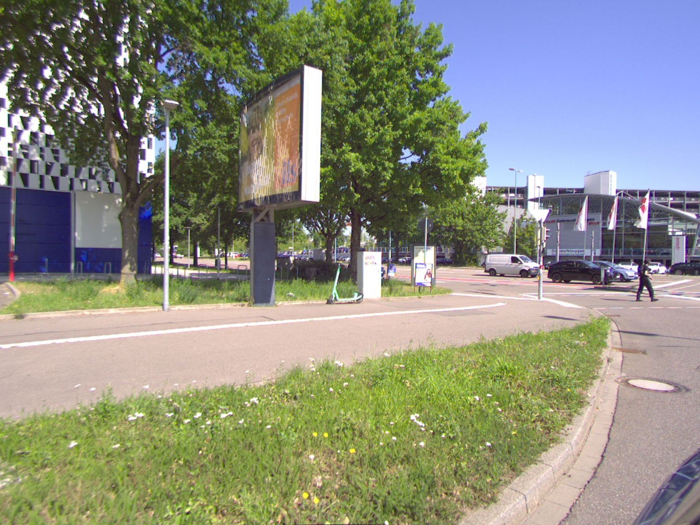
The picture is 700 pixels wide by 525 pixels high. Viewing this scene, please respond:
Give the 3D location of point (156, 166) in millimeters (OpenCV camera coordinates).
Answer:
(-8378, -4012, 18549)

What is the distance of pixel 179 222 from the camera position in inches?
2051

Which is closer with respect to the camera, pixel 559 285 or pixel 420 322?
pixel 420 322

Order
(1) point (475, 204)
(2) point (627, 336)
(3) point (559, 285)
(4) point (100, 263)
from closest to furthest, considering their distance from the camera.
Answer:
(2) point (627, 336), (4) point (100, 263), (3) point (559, 285), (1) point (475, 204)

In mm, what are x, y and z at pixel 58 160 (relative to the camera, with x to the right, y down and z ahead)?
(-16759, -5622, 24474)

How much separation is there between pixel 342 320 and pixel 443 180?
1362 centimetres

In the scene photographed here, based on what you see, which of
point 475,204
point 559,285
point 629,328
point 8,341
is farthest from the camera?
point 475,204

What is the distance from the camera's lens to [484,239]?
202 ft

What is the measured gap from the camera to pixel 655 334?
31.1ft

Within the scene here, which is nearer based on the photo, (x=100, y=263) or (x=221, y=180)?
(x=221, y=180)

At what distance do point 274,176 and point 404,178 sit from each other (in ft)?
34.5

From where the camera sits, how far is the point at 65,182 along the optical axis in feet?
96.7

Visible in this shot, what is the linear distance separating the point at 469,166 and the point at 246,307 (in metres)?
13.3

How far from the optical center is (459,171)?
19128mm

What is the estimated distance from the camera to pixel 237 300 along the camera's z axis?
39.0 feet

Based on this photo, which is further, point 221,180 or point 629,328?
point 221,180

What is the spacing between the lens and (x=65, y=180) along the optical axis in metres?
29.5

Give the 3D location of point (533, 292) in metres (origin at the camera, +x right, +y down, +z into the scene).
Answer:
(9.67, 1.52, 23.26)

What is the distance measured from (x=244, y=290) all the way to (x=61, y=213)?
19.6m

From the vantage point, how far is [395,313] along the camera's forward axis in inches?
419

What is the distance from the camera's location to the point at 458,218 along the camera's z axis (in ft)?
196

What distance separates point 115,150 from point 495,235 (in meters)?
54.9

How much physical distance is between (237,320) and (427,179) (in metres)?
14.8
